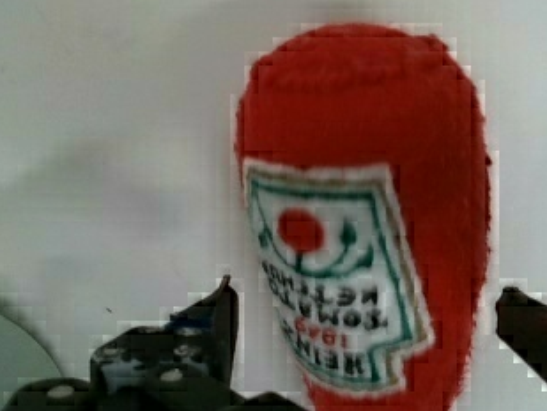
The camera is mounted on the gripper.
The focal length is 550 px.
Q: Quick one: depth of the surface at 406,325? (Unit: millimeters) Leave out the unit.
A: 157
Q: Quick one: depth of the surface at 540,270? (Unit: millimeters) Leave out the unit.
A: 196
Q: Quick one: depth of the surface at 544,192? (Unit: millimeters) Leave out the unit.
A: 188
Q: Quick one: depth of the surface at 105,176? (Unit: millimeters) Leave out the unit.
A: 192
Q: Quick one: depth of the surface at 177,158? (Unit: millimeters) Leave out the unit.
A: 189
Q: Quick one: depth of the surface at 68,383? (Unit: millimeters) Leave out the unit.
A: 95
